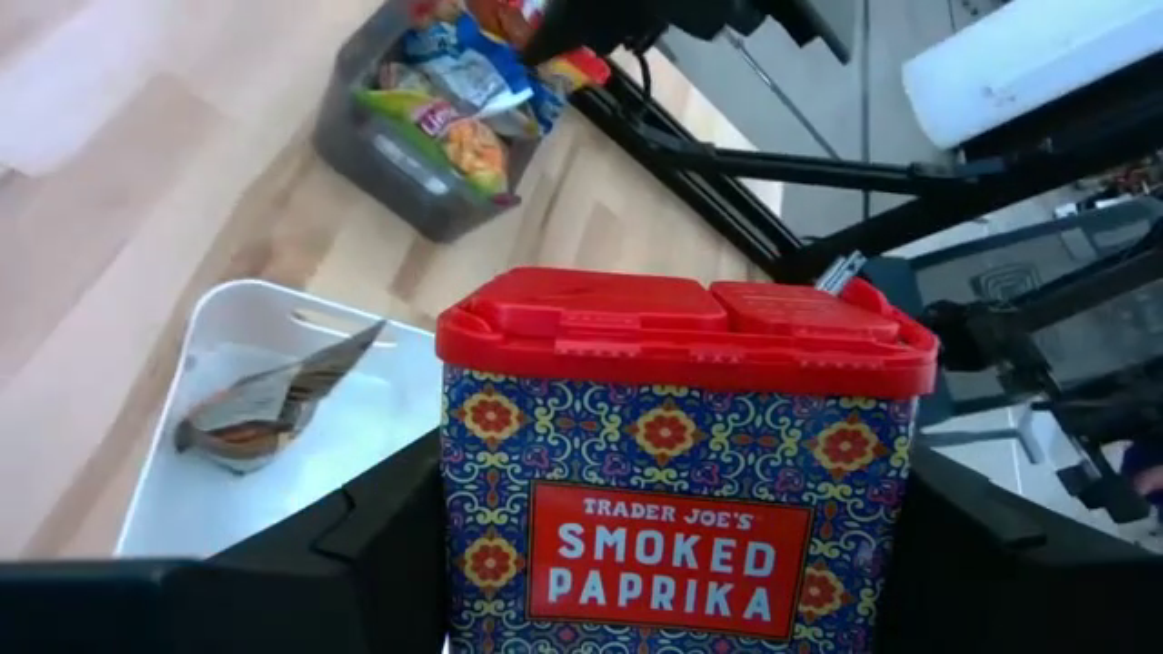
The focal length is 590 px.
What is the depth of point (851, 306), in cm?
8.9
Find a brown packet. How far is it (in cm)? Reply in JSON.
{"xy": [275, 389], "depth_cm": 28.3}
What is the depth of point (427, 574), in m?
0.08
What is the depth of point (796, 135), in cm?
282.7
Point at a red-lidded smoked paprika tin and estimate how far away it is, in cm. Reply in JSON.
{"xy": [676, 471], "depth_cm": 7.3}
